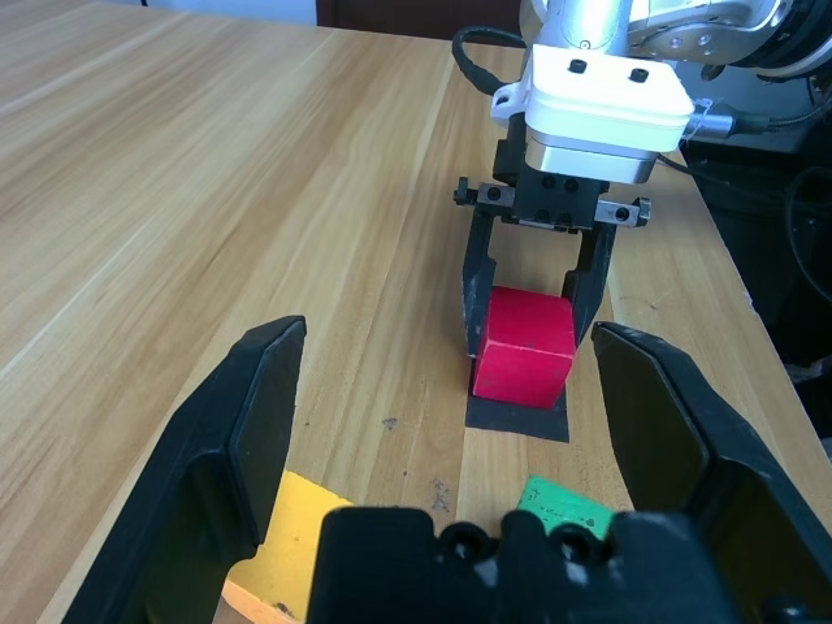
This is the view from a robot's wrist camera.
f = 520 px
**Question:** Quick one: is the red block at column 527, row 345 under 3 cm wide?
**Answer:** No

**Question:** The yellow block at column 276, row 577 is how far from the camera (cm)? Answer in a sentence.
**Answer:** From the viewpoint of this photo, the yellow block at column 276, row 577 is 15.9 cm away.

**Question:** Camera-to-red block at column 527, row 345 range (cm)? Answer in a sentence.
**Answer:** In this image, the depth of the red block at column 527, row 345 is roughly 23.8 cm.

**Question:** Please estimate how far the yellow block at column 276, row 577 lies from the green block at column 550, row 501. [cm] Answer in a sentence.
**Answer:** Measured point to point, the yellow block at column 276, row 577 and the green block at column 550, row 501 are 9.6 cm apart.

